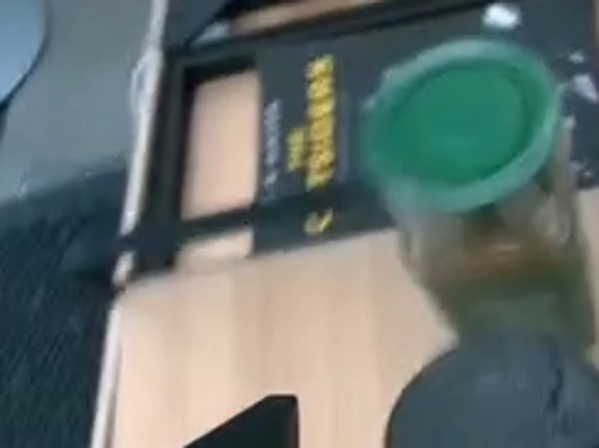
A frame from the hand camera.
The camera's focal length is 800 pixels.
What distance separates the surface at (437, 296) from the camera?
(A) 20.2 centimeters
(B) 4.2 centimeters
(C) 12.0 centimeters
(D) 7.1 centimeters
A

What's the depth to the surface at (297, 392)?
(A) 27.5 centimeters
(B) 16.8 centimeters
A

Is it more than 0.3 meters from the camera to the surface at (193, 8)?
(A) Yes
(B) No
A

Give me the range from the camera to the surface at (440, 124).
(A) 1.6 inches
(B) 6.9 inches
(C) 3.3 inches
B

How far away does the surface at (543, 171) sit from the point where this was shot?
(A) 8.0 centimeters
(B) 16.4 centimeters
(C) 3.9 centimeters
B

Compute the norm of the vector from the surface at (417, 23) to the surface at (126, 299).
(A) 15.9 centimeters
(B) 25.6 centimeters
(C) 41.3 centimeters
B

